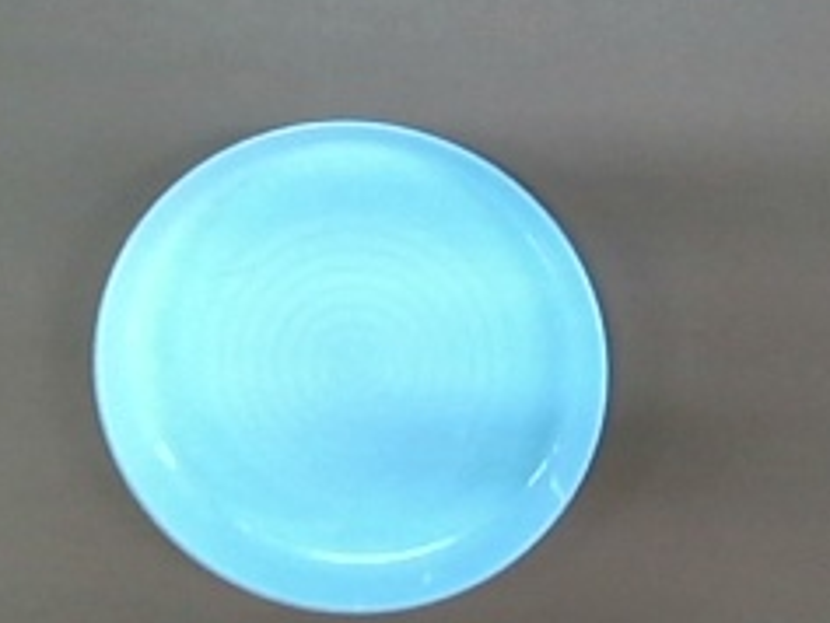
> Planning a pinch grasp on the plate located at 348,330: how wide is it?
19.0 cm.
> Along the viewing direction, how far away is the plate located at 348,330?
50.9 cm.
